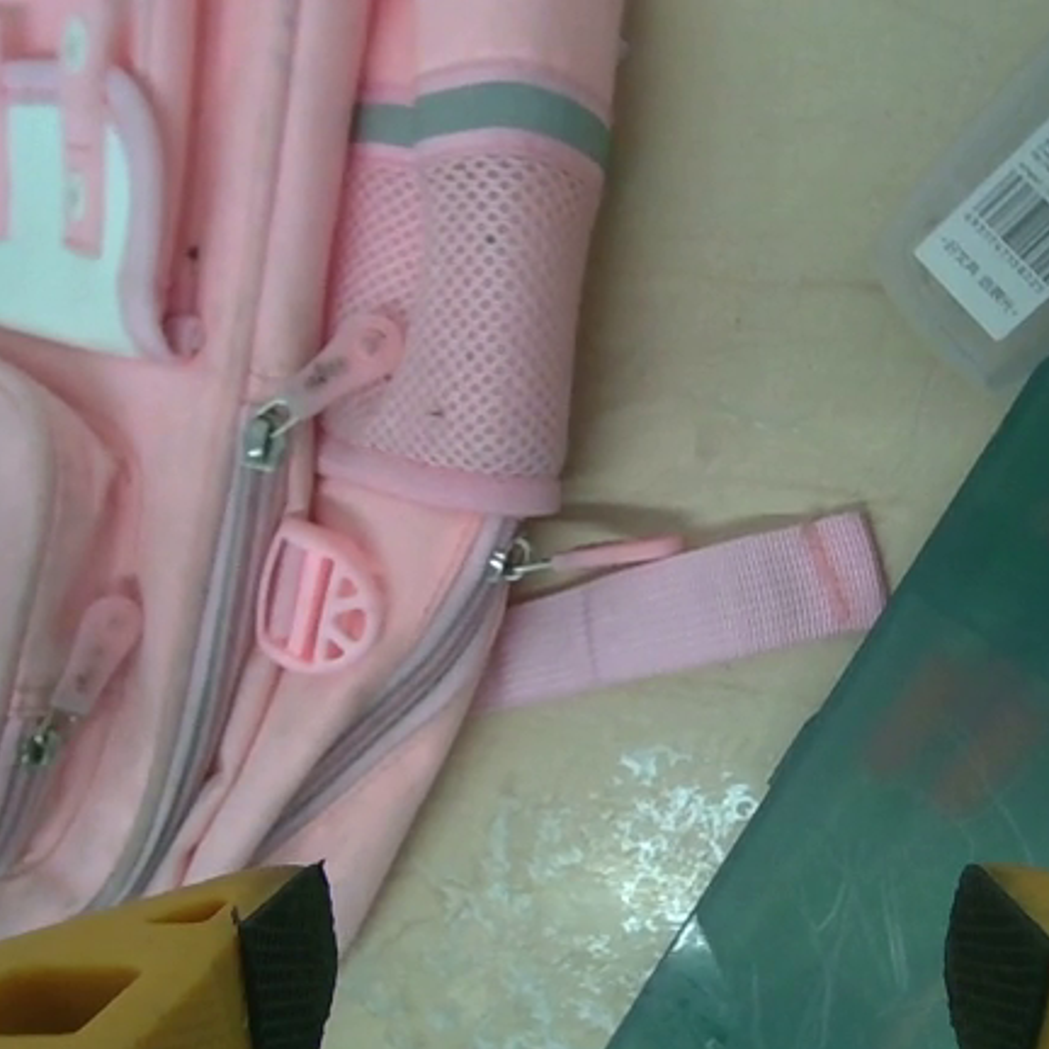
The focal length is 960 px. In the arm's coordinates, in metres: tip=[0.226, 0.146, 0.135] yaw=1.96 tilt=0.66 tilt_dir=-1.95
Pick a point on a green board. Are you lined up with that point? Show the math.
Green board: pixel (1028, 766)
Going straight down, the gripper lands at: (907, 727)
Error right in the image ≈ 0.021 m
Error up in the image ≈ -0.006 m
Image right, in the arm's axes = (cos(yaw), sin(yaw)) = (cos(1.96), sin(1.96)) = (-0.379, 0.925)
Image up, in the arm's axes = (-sin(yaw), cos(yaw)) = (-0.925, -0.379)
Move = error right * image right + error up * image up = 0.021 * (-0.379, 0.925) + (-0.006) * (-0.925, -0.379) = (-0.002, 0.022) m
Goal = tip + move = (0.226, 0.146) + (-0.002, 0.022) = (0.224, 0.168) m
Length of the move = sqrt((-0.002)^2 + 0.022^2) = 0.022 m
Lined up (within 0.02 m)? 0.022 >= 0.02, so no
